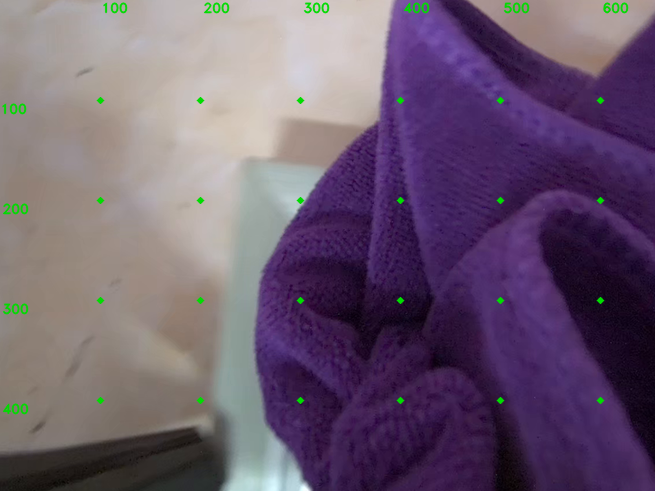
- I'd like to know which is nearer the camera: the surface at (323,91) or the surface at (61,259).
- the surface at (323,91)
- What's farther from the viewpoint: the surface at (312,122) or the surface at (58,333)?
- the surface at (58,333)
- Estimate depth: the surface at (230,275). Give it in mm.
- ~135 mm
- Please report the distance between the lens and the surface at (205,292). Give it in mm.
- ~139 mm
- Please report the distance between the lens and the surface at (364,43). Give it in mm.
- ~123 mm
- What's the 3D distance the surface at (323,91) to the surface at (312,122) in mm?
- ~10 mm
